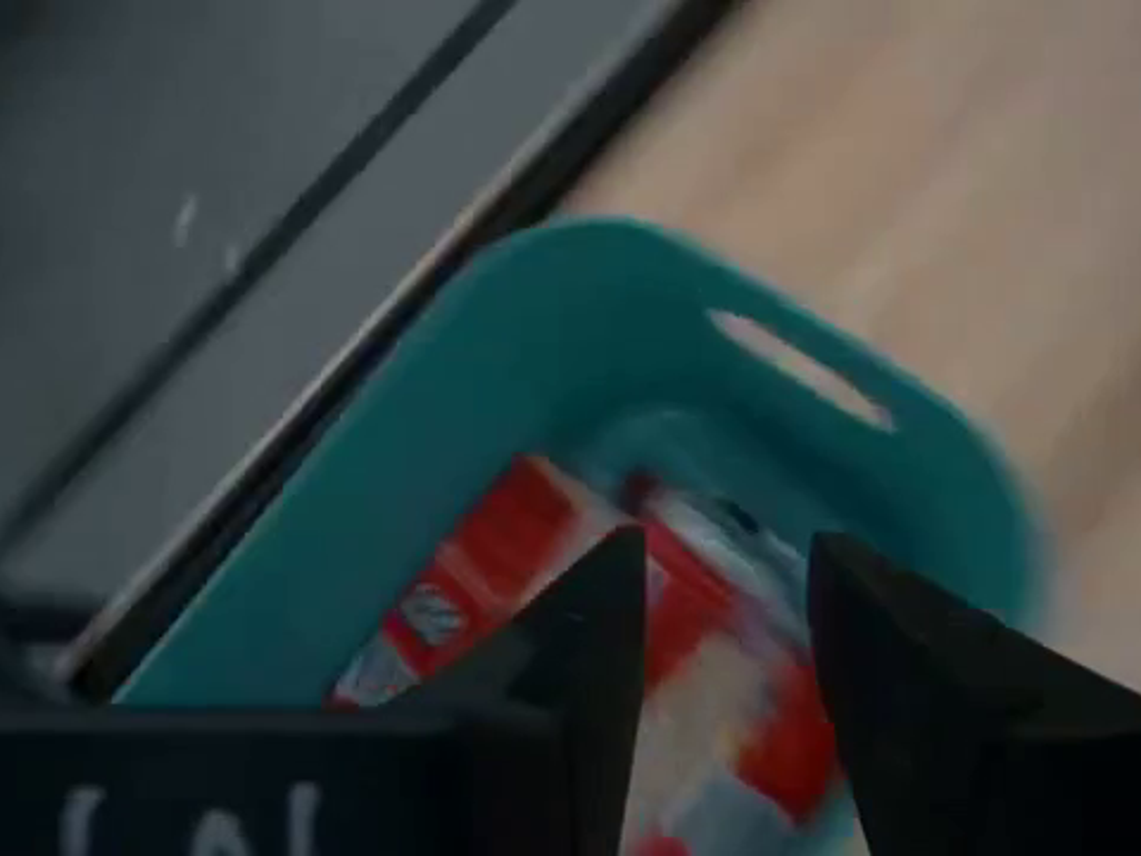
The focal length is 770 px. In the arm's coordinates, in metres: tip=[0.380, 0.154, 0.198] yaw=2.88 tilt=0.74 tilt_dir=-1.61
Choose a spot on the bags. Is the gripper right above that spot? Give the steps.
Bags: pixel (474, 583)
Going straight down, the gripper lands at: (803, 671)
Offset right in the picture ≈ -0.120 m
Offset up in the picture ≈ 0.031 m
Picture right, in the arm's axes = (cos(yaw), sin(yaw)) = (cos(2.88), sin(2.88)) = (-0.966, 0.259)
Picture up, in the arm's axes = (-sin(yaw), cos(yaw)) = (-0.259, -0.966)
Move = offset right × picture right + offset up × picture up = -0.120 × (-0.966, 0.259) + 0.031 × (-0.259, -0.966) = (0.108, -0.061) m
Target = tip + move = (0.380, 0.154) + (0.108, -0.061) = (0.488, 0.093) m
Distance to move = √(0.108² + (-0.061)²) = 0.124 m
Lined up (within 0.02 m)? 0.124 ≥ 0.02, so no
